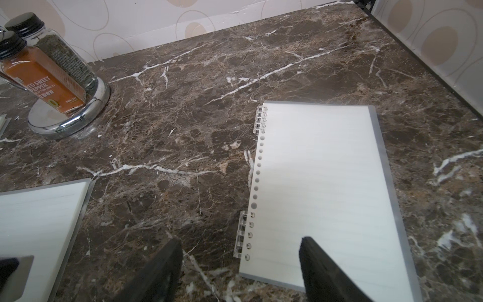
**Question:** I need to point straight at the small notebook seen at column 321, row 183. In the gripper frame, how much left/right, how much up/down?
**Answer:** Move the gripper 3.6 inches to the right and 1.2 inches down.

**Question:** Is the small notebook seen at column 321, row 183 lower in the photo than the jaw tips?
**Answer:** No.

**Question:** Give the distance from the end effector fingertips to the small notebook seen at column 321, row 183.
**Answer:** The small notebook seen at column 321, row 183 is 5.4 inches away.

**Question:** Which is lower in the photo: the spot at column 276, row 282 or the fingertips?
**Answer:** In the photo, the spot at column 276, row 282 appears lower than the fingertips.

